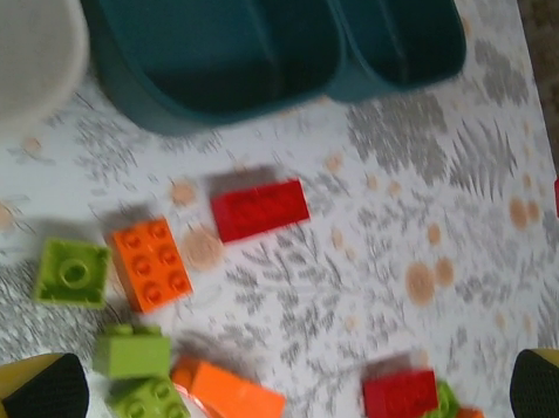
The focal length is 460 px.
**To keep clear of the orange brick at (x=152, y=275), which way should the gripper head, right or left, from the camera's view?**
Right.

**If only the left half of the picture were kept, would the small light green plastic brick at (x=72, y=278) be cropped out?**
No.

